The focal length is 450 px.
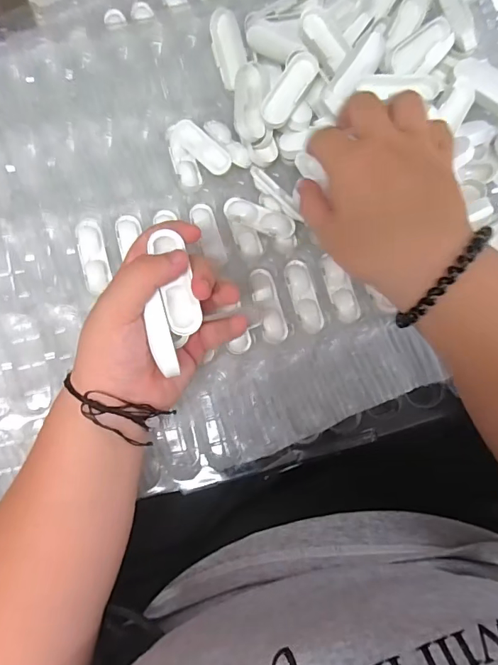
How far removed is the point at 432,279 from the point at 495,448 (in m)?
0.130

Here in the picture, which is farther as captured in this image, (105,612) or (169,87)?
(169,87)

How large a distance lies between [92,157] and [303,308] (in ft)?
0.718

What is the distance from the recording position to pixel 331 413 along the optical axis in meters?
0.360

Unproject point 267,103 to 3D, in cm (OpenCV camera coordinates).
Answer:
(1.5, -18.5, 36.6)

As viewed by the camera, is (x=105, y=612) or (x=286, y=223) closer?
(x=105, y=612)

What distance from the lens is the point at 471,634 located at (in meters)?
0.186

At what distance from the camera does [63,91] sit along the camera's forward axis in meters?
0.386

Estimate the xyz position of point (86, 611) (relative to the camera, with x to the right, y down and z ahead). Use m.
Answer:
(-0.100, 0.171, 0.278)

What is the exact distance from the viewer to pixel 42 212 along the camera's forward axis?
0.361 m

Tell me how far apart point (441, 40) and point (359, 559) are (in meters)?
0.405

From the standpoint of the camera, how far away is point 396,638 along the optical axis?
0.195 m

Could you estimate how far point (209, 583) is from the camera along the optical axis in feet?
1.056

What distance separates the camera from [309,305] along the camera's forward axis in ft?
1.214

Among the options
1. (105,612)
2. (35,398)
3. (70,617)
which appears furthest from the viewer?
(35,398)

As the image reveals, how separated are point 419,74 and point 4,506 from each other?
436 millimetres

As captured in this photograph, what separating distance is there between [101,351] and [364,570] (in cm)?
21.1

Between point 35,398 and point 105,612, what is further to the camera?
point 35,398

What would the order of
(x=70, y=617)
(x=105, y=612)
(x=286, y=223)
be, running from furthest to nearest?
(x=286, y=223) > (x=105, y=612) > (x=70, y=617)

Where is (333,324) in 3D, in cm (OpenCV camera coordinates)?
(6.9, -0.7, 36.6)

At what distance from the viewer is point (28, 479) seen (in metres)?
0.285

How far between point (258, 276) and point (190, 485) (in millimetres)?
171

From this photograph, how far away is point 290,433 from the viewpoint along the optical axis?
353mm
